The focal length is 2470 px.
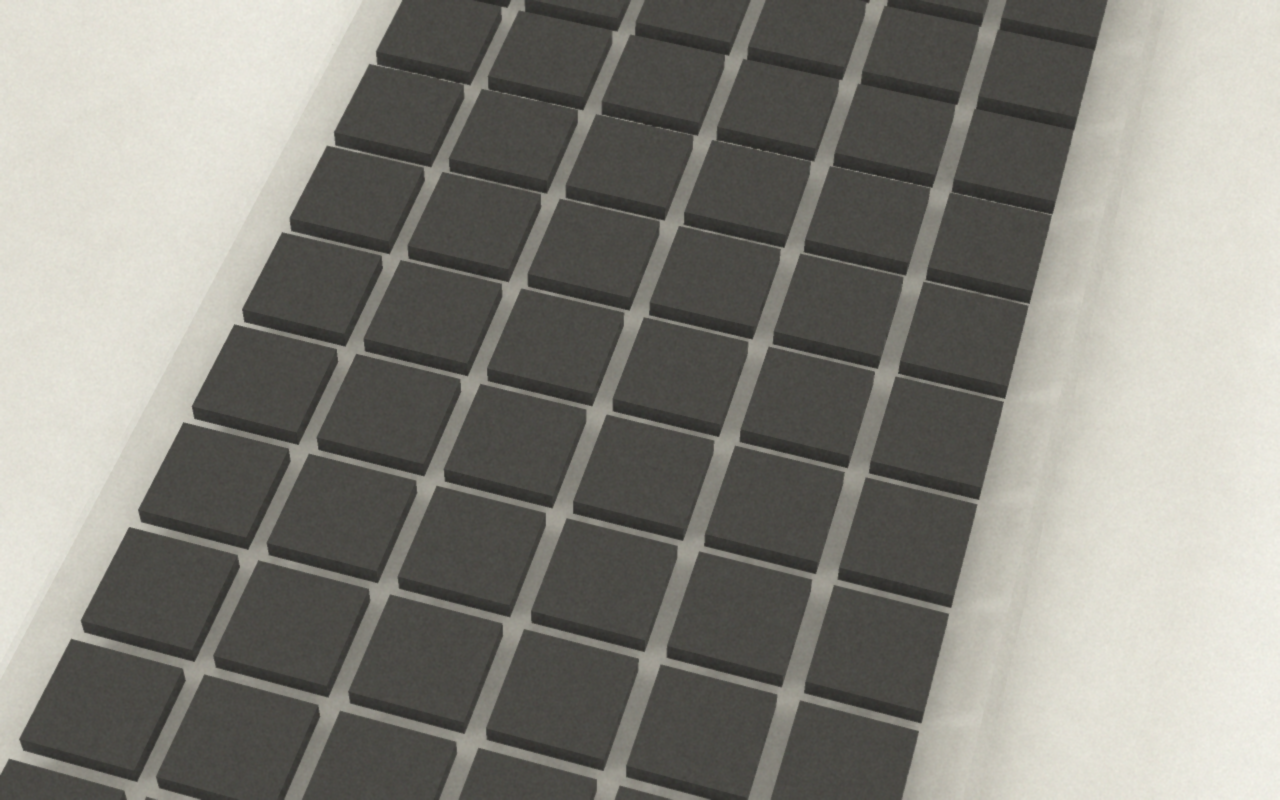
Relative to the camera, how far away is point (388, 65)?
1.310 ft

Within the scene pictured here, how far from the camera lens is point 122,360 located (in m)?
0.38

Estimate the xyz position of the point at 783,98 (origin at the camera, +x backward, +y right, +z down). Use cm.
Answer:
(-39.2, 2.3, -4.8)

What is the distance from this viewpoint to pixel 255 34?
424 mm

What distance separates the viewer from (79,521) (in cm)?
34.5

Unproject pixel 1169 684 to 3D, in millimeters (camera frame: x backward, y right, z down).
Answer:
(-346, 74, 40)

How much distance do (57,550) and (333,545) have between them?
4.7cm

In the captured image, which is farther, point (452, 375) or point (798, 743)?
point (452, 375)

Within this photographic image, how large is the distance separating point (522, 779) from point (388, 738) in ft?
0.06

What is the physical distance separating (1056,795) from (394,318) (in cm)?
11.7

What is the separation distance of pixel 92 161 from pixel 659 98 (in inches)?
3.71

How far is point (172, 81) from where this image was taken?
0.42 meters

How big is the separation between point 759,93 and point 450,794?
132mm

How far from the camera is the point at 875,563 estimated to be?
33.7 cm

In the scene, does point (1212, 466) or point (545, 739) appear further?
point (1212, 466)

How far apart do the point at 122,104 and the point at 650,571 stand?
5.43 inches

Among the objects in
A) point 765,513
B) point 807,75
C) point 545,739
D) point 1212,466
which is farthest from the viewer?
point 807,75

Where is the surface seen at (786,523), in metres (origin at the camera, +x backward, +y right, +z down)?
(-0.341, 0.020, 0.017)

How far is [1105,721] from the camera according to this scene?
34.2 cm

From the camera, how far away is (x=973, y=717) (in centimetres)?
32.6

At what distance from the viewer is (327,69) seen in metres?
0.40

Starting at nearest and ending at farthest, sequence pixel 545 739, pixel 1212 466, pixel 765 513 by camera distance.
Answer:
pixel 545 739 < pixel 765 513 < pixel 1212 466
